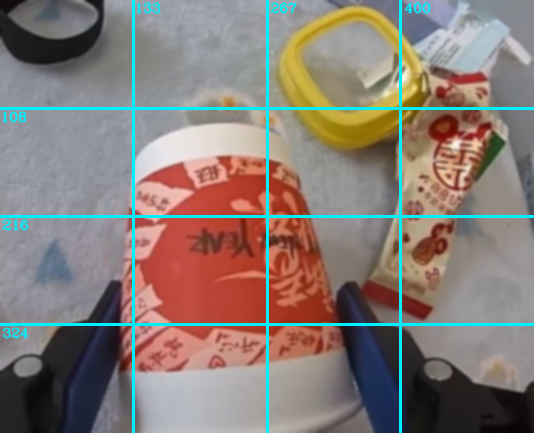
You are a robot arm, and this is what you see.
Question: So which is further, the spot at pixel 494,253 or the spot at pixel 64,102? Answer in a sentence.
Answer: Between the spot at pixel 494,253 and the spot at pixel 64,102, the one lying at greater depth is the spot at pixel 494,253.

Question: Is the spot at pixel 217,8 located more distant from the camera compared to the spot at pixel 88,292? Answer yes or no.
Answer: yes

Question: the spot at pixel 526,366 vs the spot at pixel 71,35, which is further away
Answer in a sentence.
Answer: Of the spot at pixel 526,366 and the spot at pixel 71,35, the more remote from the camera is the spot at pixel 526,366.

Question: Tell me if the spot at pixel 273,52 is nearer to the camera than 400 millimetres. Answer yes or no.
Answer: yes

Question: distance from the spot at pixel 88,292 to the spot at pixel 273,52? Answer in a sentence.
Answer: The spot at pixel 88,292 and the spot at pixel 273,52 are 157 millimetres apart.

